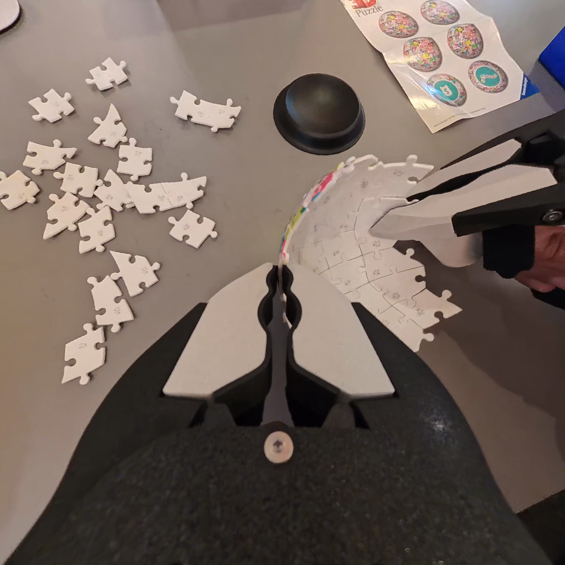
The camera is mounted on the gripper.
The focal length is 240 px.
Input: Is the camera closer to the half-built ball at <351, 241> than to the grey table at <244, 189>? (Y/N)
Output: Y.
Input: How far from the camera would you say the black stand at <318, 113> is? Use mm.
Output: It's roughly 221 millimetres from the lens.
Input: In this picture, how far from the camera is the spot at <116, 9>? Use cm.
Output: Somewhere near 24.7 centimetres.
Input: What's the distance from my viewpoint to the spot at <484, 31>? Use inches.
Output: About 10.7 inches from the camera.
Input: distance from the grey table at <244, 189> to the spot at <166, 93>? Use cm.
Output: 12.7 centimetres or so.
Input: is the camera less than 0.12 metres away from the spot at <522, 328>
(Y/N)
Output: N.
